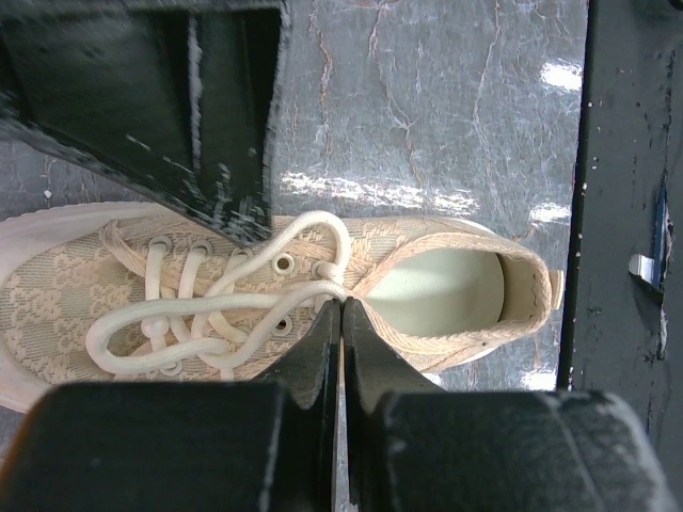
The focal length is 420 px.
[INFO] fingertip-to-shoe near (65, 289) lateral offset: left by 4.2 inches
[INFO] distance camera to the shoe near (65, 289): 6.3 inches
